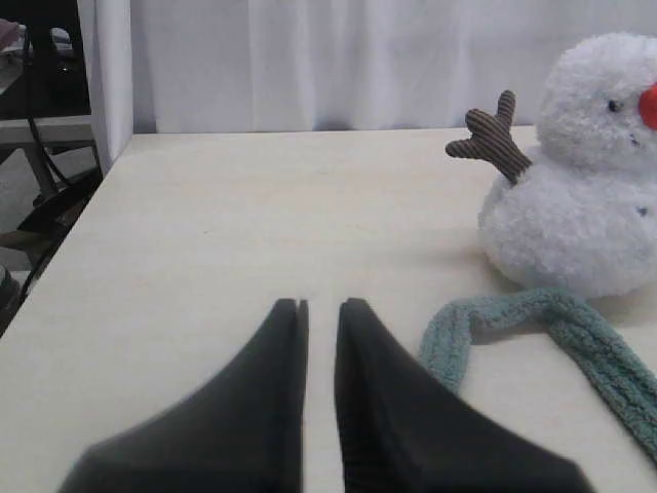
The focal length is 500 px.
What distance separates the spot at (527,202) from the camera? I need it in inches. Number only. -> 14.2
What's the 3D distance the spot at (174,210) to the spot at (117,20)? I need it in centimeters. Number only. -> 24.6
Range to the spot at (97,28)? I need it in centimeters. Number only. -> 58.3
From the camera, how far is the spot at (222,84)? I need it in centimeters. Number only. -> 64.1
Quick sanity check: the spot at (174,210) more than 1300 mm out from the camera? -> No
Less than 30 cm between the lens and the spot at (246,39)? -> No
